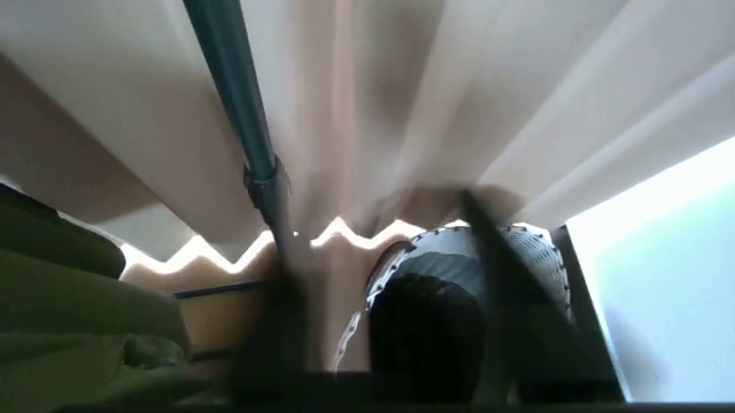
The actual distance between point [124, 59] and point [199, 254] is close to 69cm.
Point [171, 62] is at a depth of 39cm.
Between point [199, 254] and point [312, 30], the more distant from the lens is point [199, 254].
Given point [31, 20] and point [178, 46], the farther one from the lens is point [178, 46].
